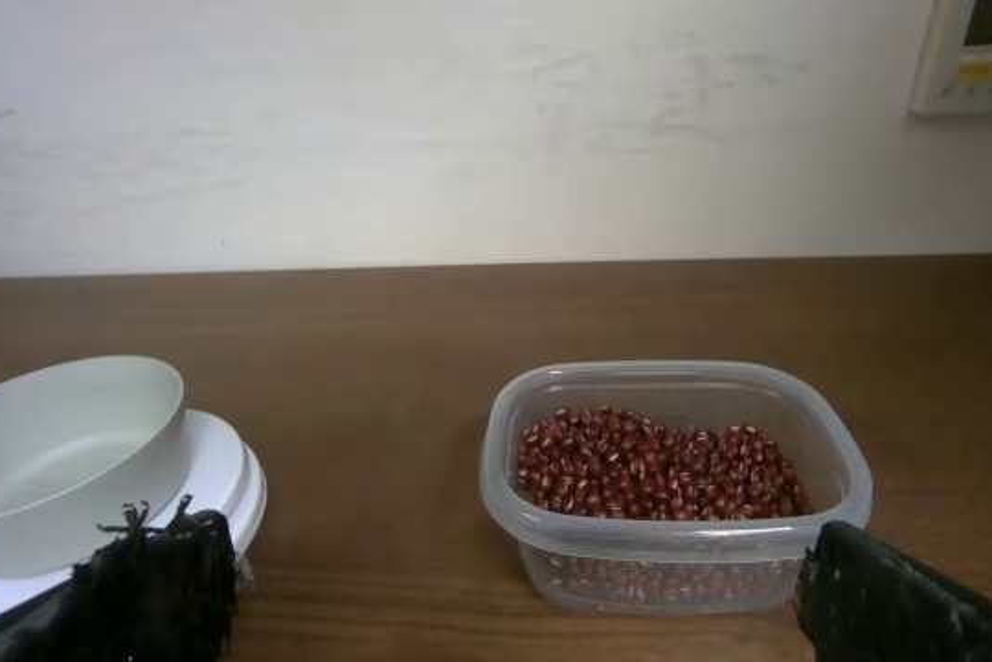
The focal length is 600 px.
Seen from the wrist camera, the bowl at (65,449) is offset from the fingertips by 9.9 inches left.
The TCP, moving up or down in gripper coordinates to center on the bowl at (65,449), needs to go 4.7 inches down.
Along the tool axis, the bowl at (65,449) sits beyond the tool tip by 7.5 inches.
